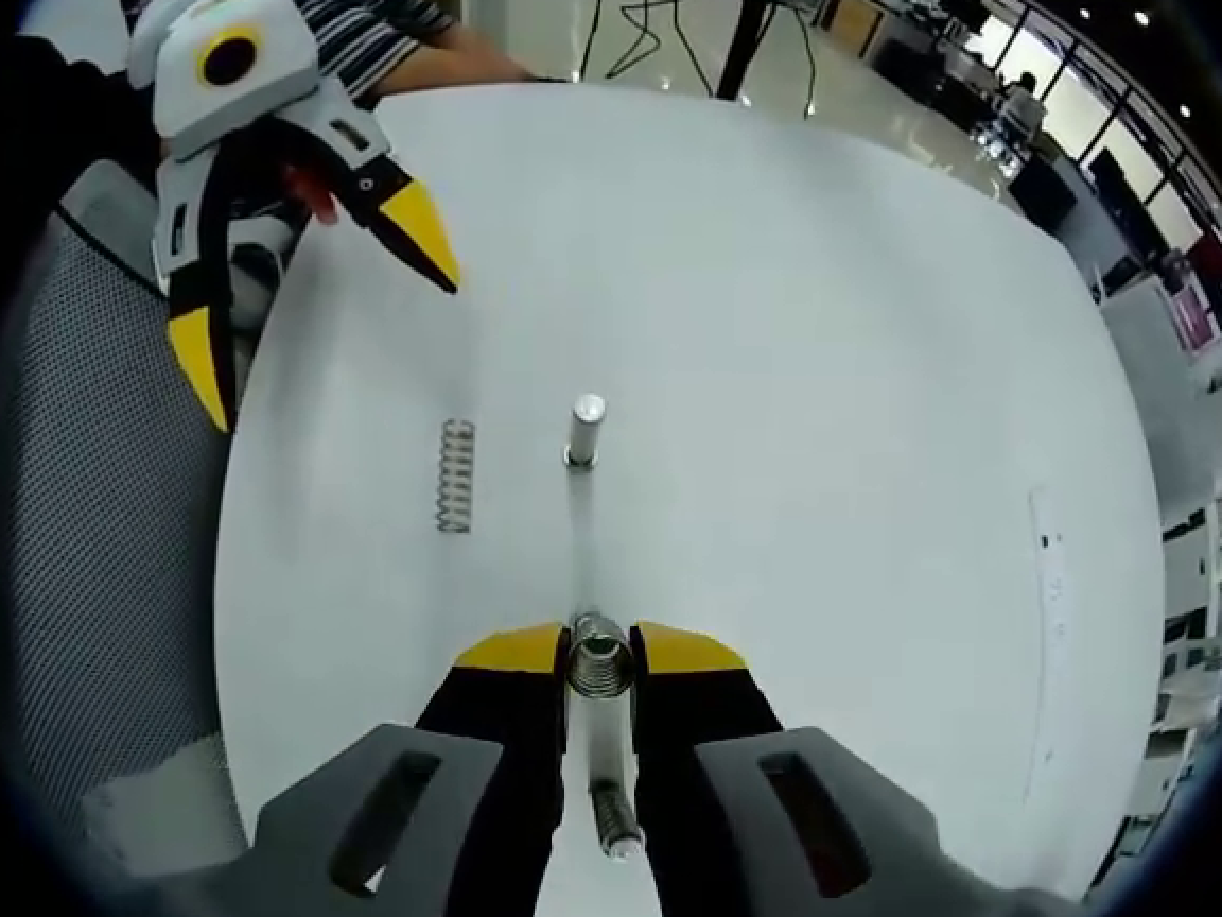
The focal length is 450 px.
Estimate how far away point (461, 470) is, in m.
0.210
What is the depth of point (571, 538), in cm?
20.3
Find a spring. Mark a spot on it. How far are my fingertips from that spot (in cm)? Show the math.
Where the fingertips would meet: pixel (596, 639), depth ≈ 12.5 cm
Spring: pixel (461, 434), depth ≈ 21.6 cm
Ahead = object depth - fingertip depth = 21.6 - 12.5 = 9.1 cm
Right of the fingertips ≈ -6.4 cm
Down from the fingertips ≈ -6.2 cm
Distance = sqrt(ahead^2 + right^2 + down^2) = sqrt(9.1^2 + (-6.4)^2 + (-6.2)^2) = 12.7 cm
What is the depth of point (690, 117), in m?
0.355
